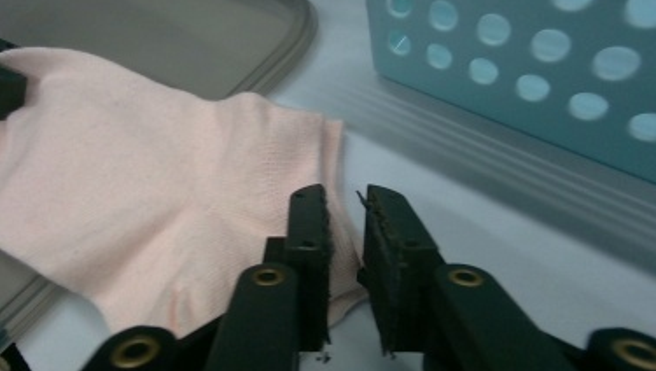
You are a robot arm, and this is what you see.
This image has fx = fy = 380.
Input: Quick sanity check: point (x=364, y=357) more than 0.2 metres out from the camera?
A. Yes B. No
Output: B
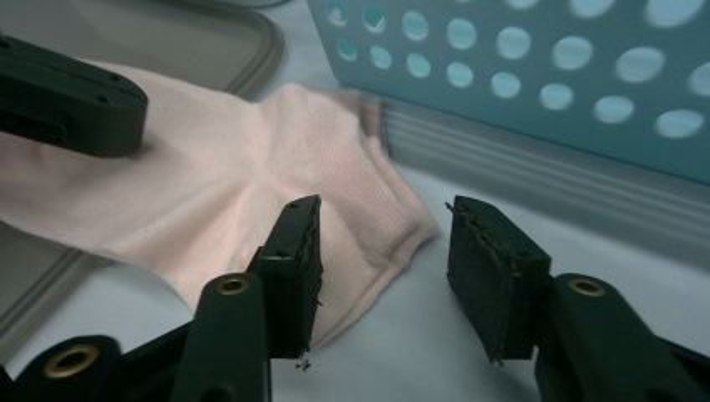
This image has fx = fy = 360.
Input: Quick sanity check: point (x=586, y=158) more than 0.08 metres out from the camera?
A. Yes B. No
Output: A
